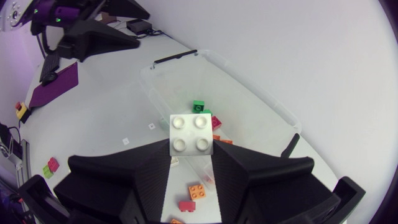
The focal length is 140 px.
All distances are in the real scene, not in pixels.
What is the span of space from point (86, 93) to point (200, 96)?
0.430m

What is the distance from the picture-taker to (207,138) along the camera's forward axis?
3.68 inches

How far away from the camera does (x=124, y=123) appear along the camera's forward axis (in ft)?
1.222

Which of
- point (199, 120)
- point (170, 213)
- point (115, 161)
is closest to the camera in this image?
point (115, 161)

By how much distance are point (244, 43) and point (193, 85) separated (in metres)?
0.269

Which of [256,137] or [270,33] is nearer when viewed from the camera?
[256,137]

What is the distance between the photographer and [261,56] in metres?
0.432

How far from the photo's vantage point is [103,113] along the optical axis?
0.383m

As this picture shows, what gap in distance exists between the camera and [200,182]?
0.948ft

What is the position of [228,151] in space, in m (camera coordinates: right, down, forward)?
(0.018, 0.024, 0.069)

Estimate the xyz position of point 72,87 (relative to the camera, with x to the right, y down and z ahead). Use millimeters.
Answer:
(-516, -75, 441)

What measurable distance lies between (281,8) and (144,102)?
1.716 ft

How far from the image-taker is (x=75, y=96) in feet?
1.354

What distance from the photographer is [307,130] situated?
0.387 meters

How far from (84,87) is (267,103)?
618mm

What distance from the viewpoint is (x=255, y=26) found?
393 millimetres

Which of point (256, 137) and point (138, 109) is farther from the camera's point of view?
point (138, 109)
